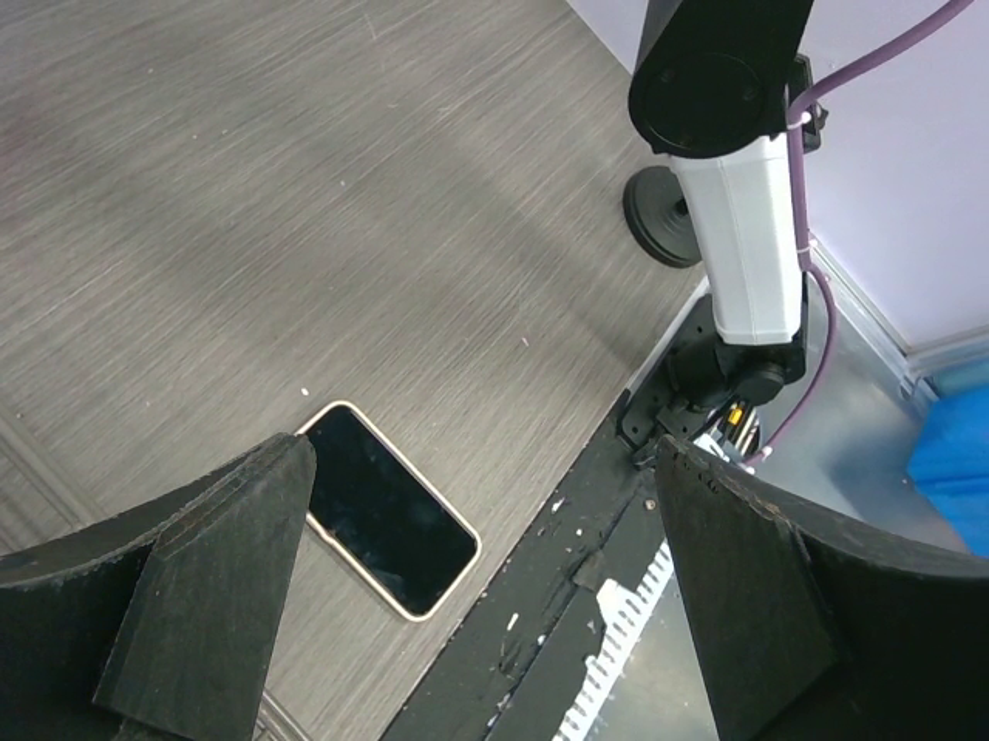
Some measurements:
Horizontally, the phone is offset from the gripper to the left.
